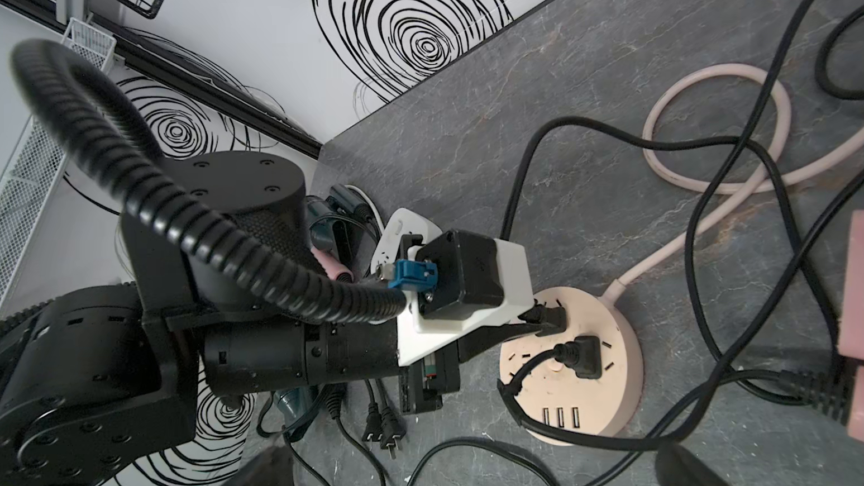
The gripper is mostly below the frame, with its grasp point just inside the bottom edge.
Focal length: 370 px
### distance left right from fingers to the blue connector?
1.0 inches to the left

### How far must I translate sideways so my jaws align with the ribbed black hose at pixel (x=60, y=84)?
3.7 inches to the left

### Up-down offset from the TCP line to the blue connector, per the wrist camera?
0.5 inches up

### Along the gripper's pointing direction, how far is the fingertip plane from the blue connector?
Around 2.7 inches

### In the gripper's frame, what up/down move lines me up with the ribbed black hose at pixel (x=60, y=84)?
3.2 inches up

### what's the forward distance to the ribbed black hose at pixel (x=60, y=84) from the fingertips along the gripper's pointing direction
Around 1.1 inches

